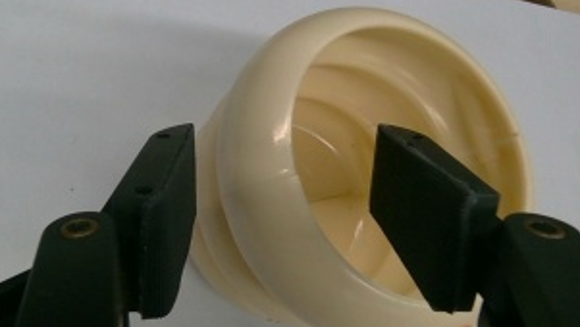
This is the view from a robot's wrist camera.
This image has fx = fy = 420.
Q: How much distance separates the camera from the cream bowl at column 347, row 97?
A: It's 6.7 inches away.
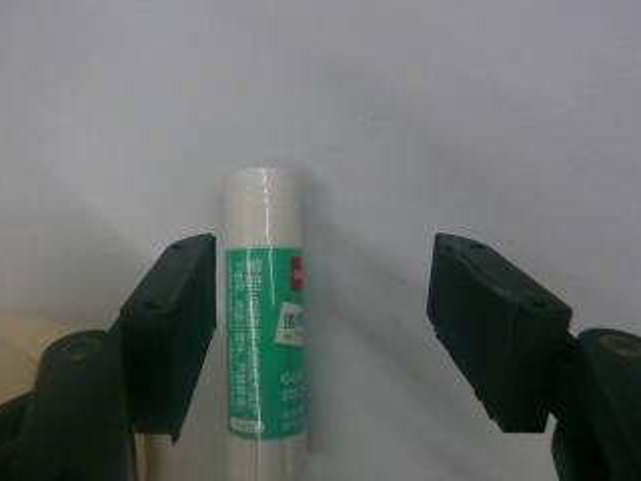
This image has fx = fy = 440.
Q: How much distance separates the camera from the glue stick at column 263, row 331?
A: It's 5.0 inches away.
